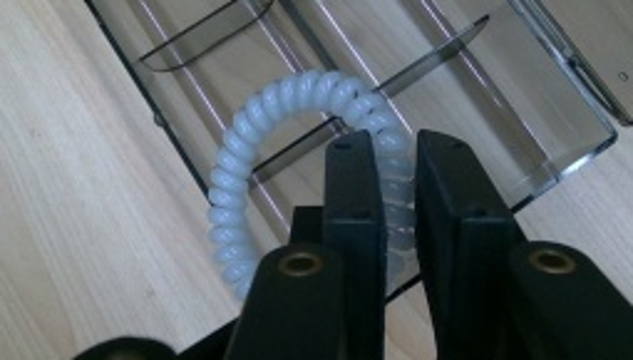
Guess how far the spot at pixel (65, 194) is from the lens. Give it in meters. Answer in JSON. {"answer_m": 0.224}
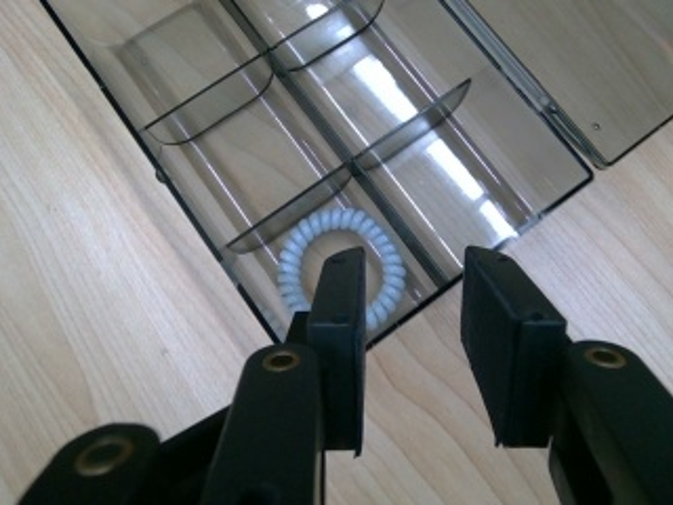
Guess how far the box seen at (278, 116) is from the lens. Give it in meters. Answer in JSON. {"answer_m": 0.209}
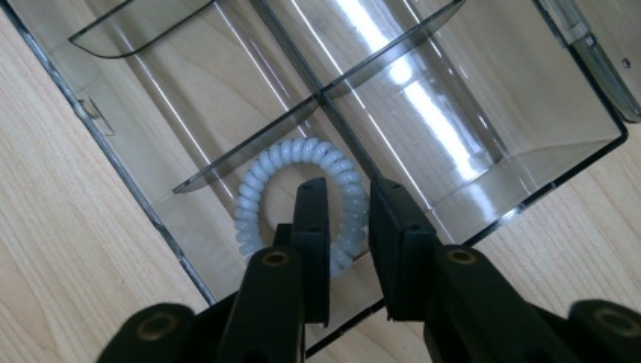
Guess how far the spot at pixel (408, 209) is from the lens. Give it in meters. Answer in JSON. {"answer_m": 0.079}
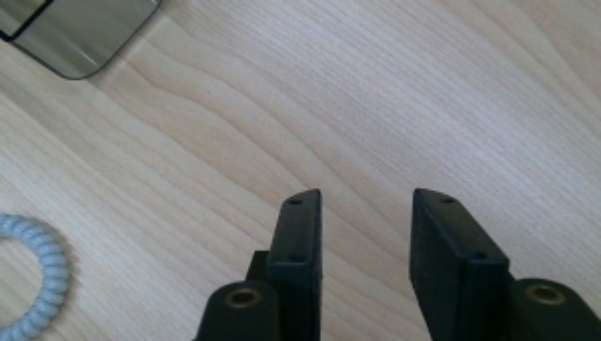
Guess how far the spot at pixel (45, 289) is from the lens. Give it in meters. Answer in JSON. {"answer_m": 0.171}
